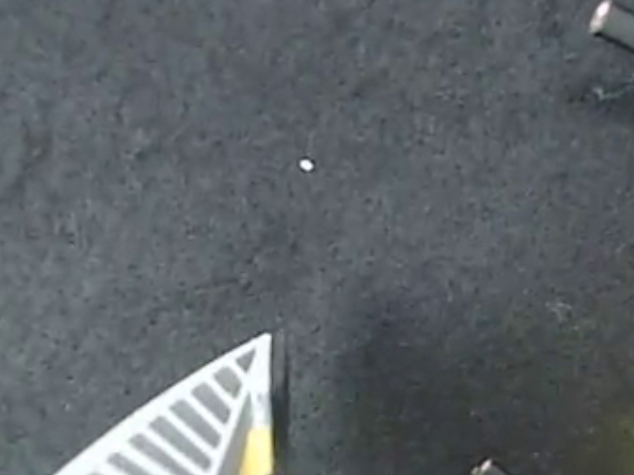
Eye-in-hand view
[INFO] sensor-to-spot at (383,353) distance: 148mm.
[INFO] range the spot at (383,353) to the spot at (525,357): 24mm.
[INFO] sensor-to-spot at (483,445) distance: 149mm.
[INFO] the spot at (559,146) depth estimate: 145mm.
[INFO] real distance the spot at (483,445) to the spot at (276,276): 47mm.
